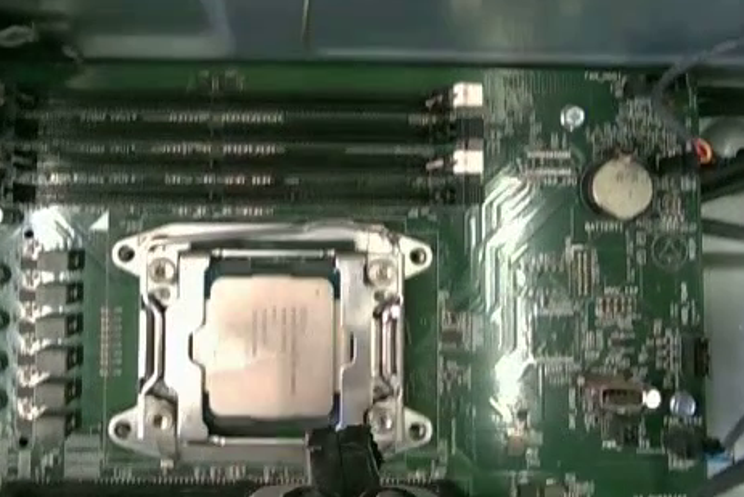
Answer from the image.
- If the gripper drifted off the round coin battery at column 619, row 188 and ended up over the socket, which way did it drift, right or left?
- left
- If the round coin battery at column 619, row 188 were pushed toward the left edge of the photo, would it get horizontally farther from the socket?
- no
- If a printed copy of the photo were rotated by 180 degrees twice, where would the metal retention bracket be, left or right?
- left
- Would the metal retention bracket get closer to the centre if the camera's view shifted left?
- yes
